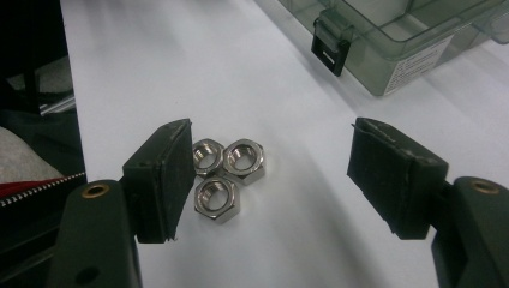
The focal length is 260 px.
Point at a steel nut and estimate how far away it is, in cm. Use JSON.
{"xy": [207, 149], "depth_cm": 14.2}
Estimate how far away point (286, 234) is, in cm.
12.4
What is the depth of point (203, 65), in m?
0.188
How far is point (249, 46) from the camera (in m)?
0.190
